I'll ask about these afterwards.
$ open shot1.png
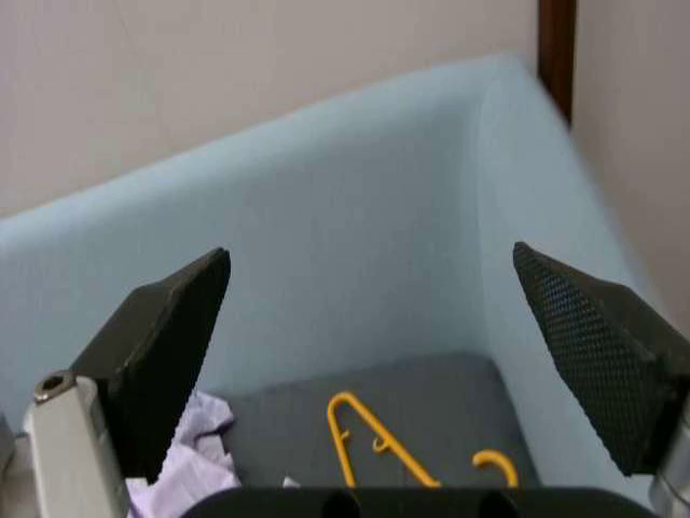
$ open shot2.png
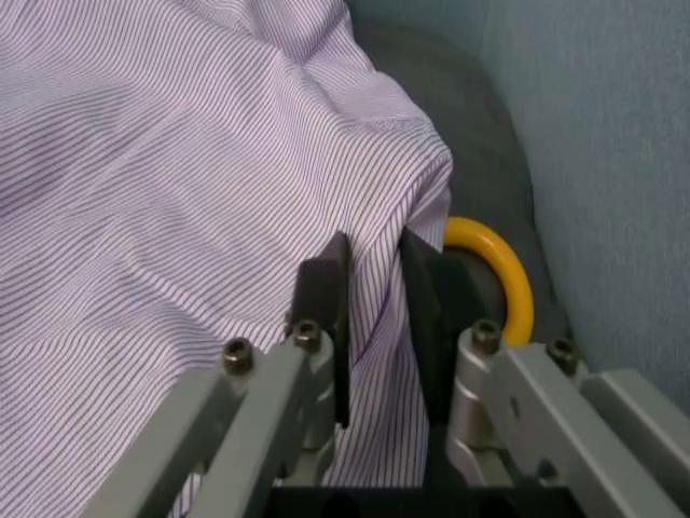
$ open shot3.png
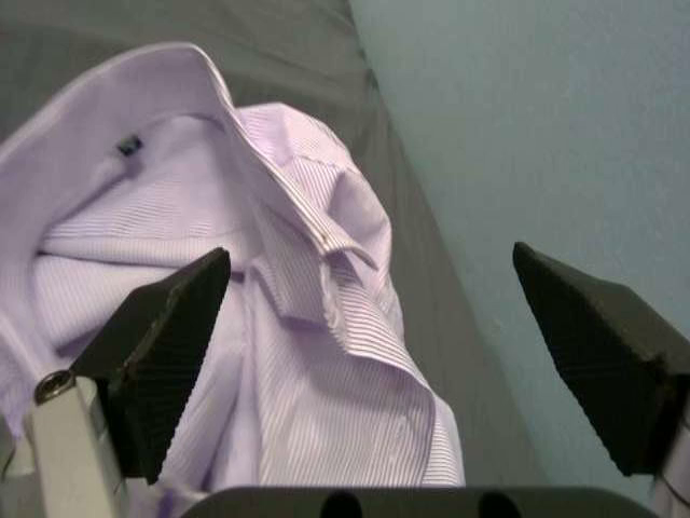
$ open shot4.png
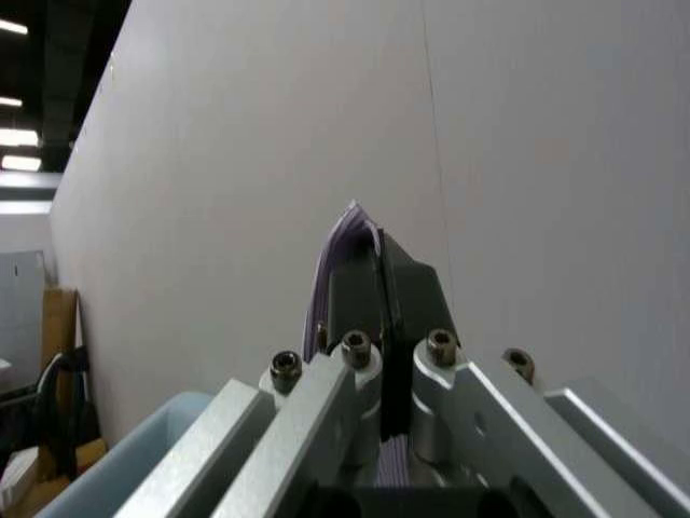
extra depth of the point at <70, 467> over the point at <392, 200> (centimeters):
174.1
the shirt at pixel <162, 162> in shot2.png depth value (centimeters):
21.2
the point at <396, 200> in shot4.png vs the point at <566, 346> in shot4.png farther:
point at <396, 200> in shot4.png
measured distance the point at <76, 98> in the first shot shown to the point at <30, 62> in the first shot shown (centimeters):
8.0
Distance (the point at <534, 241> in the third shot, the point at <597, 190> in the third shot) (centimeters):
7.0
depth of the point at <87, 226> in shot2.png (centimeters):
19.8
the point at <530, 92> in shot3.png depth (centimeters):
39.9
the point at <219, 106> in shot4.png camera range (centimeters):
103.3
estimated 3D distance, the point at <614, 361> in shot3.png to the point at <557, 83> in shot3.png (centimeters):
38.1
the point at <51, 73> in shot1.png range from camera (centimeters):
62.1
